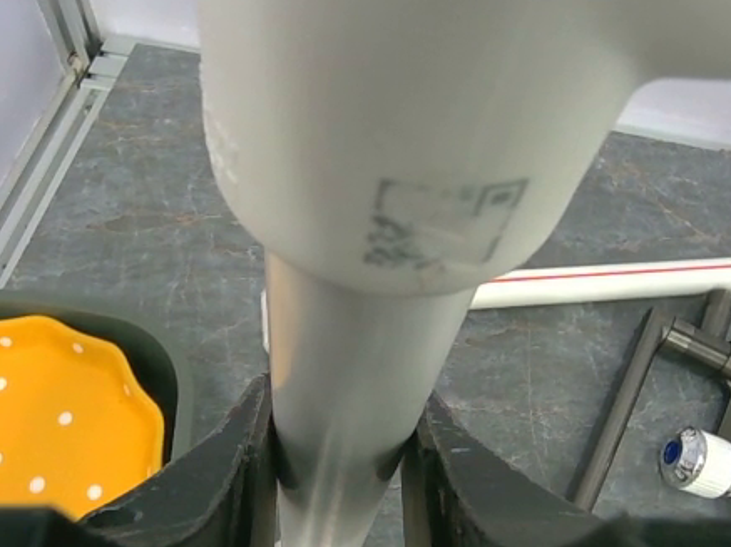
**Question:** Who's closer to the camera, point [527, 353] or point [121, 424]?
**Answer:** Point [121, 424].

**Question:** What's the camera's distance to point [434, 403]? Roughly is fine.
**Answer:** Around 127 mm.

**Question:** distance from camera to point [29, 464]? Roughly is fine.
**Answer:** Around 348 mm.

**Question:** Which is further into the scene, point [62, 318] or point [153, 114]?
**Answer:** Point [153, 114].

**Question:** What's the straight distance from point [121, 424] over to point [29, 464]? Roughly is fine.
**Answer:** Around 53 mm.

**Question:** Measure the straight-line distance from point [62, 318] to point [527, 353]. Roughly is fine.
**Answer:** Around 296 mm.

